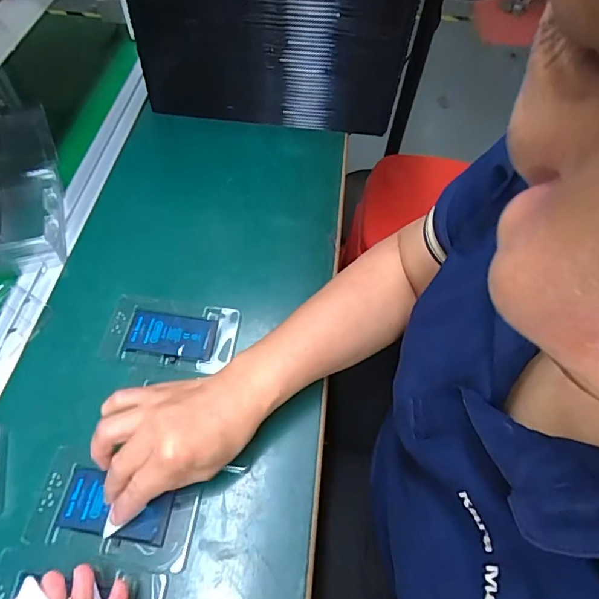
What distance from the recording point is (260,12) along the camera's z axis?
0.509 m

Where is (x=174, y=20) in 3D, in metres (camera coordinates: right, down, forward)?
(-0.149, -0.332, 0.521)

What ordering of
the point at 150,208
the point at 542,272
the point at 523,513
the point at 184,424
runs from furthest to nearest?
the point at 150,208 > the point at 184,424 > the point at 523,513 > the point at 542,272

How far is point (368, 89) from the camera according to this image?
59.1cm

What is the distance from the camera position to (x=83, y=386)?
43.7 cm

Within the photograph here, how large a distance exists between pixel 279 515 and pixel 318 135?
467mm

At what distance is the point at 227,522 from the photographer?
0.399 meters

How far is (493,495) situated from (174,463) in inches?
8.30

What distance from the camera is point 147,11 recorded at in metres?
0.510

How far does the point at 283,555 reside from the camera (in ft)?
1.290

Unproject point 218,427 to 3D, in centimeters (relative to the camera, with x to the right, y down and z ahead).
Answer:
(-6.1, 9.4, 36.3)

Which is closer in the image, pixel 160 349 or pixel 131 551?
pixel 131 551

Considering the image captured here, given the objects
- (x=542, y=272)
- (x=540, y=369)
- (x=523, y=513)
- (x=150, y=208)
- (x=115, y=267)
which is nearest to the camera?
(x=542, y=272)

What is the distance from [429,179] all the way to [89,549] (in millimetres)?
829

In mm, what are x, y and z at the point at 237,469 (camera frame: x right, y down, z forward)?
(-53, 143, 417)

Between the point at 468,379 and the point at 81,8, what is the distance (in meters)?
0.834

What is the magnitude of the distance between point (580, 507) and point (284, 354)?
251mm

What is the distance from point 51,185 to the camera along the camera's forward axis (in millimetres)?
543

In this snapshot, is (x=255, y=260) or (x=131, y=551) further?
(x=255, y=260)

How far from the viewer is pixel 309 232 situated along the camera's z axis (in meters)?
0.554

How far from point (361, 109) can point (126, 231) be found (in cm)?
34.6

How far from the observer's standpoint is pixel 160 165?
0.589m
